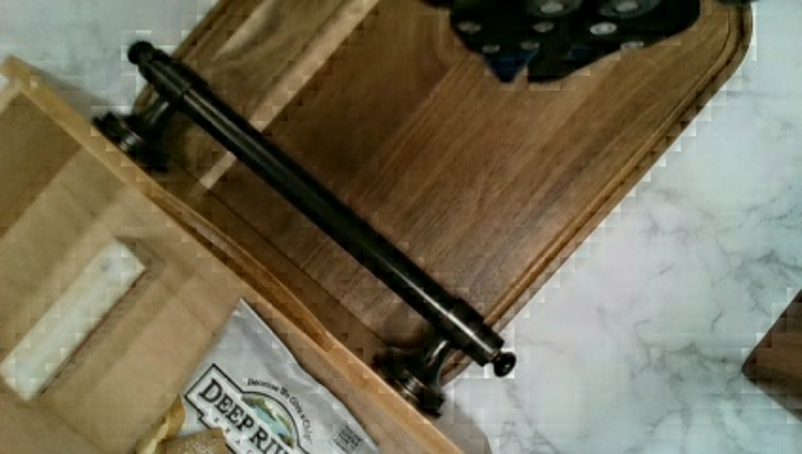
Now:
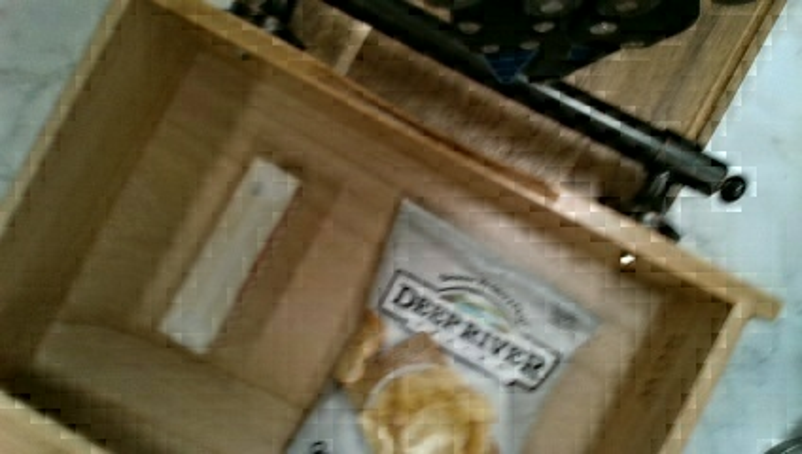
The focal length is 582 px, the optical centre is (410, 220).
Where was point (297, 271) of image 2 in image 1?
[137, 339]
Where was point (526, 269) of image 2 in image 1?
[335, 385]
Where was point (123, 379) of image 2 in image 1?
out of view
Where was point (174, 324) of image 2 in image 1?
[9, 369]
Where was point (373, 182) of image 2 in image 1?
[222, 273]
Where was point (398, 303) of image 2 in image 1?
[203, 396]
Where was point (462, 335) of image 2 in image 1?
[250, 439]
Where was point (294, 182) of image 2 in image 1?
[140, 267]
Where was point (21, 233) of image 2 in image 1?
out of view
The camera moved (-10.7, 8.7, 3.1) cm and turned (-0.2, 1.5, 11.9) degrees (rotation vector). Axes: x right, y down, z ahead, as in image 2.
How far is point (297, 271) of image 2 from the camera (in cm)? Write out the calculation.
Same point in image 1: (137, 339)
Lens distortion: small
Without the rotation = (137, 339) rotated by (0.2, -1.5, -11.9) degrees = (149, 394)
Disparity in x = 149 - 297 = -148 px
Pixels from centre = 149 - 410 = -261 px
Depth = (focal length * move right - pixels from centre * move ahead) / disparity = (582 * (-10.7) - (-261) * 3.1) / (-148) = (-6227.4 - (-809.1)) / (-148) = -5418.3 / (-148) = 36.6 cm
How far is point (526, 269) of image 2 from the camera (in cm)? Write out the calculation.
Same point in image 1: (335, 385)
Lens distortion: small
Without the rotation = (335, 385) rotated by (0.2, -1.5, -11.9) degrees = (355, 397)
Disparity in x = 355 - 526 = -171 px
Pixels from centre = 355 - 410 = -55 px
Depth = (focal length * move right - pixels from centre * move ahead) / disparity = (582 * (-10.7) - (-55) * 3.1) / (-171) = (-6227.4 - (-170.5)) / (-171) = -6056.9 / (-171) = 35.4 cm
